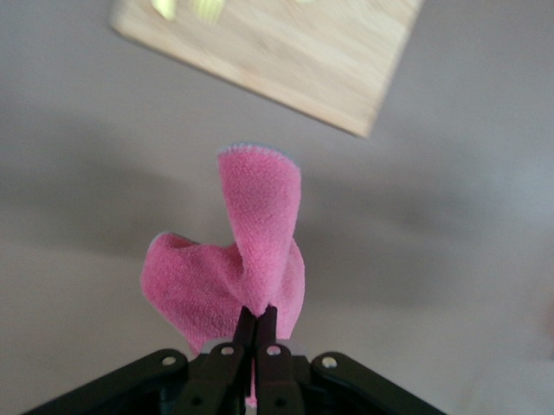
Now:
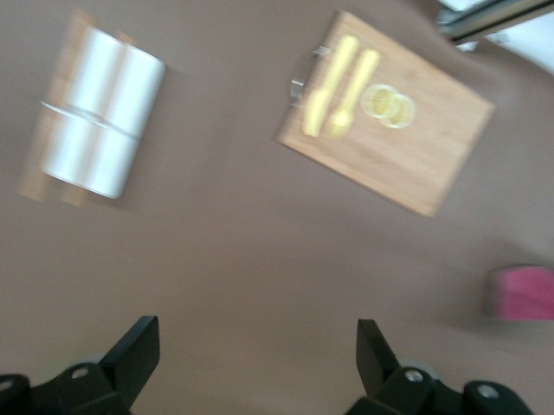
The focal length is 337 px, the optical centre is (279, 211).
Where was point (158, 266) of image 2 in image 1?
out of view
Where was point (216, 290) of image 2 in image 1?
[63, 284]
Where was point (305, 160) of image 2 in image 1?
[164, 60]
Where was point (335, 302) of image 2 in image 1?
hidden
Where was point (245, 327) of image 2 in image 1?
[124, 328]
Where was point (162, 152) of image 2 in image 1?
out of view
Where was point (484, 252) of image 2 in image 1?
[435, 177]
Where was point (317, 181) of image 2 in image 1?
[191, 96]
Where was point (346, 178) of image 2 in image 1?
[238, 87]
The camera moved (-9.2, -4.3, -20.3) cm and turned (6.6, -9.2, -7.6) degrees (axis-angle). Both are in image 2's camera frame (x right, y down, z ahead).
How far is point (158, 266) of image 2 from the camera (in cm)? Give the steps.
In image 1: out of view, so can't triangulate
Depth by eye ~ 61.3 cm
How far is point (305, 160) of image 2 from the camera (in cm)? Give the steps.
In image 1: (164, 60)
Lens distortion: small
Without the rotation = (164, 60) rotated by (-6.6, 9.2, 7.6) degrees = (242, 100)
Parallax in x = 242 - 305 = -63 px
Pixels from centre = 242 - 279 = -37 px
Depth = (focal length * move right - pixels from centre * move ahead) / parallax = (337 * (-9.2) - (-37) * (-20.3)) / (-63) = (-3100.4 - 751.1) / (-63) = -3851.5 / (-63) = 61.1 cm
